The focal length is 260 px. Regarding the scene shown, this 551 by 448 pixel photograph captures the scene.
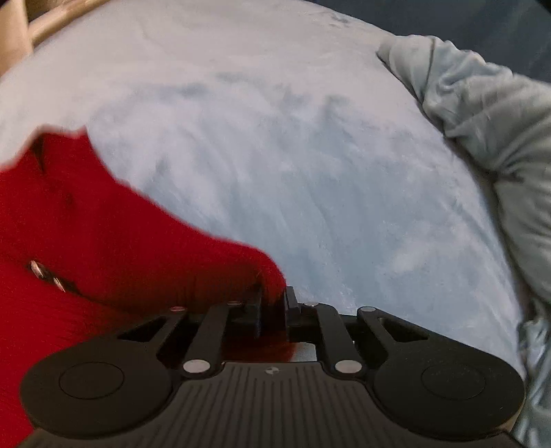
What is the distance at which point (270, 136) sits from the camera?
0.771 feet

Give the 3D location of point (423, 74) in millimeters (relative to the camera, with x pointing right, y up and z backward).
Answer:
(319, 338, -410)

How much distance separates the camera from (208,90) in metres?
0.25

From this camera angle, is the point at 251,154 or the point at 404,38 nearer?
the point at 251,154

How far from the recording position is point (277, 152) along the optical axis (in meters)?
0.23

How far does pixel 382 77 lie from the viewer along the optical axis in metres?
0.41

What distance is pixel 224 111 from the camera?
9.35 inches

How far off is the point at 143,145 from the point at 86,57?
0.28 meters

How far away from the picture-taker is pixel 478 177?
332mm

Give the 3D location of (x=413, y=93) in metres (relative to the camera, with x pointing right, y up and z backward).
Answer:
(0.286, 0.286, -0.420)

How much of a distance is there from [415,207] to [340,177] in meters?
0.09

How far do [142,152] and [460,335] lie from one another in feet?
1.10

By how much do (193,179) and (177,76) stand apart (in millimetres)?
166

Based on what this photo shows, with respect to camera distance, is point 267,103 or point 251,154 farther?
point 267,103

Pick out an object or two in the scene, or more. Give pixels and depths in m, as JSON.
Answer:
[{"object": "crumpled grey-blue blanket", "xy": [482, 137], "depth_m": 0.327}]

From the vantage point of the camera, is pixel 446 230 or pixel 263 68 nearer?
pixel 446 230

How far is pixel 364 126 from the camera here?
28.9 cm

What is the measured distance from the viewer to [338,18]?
0.56 metres
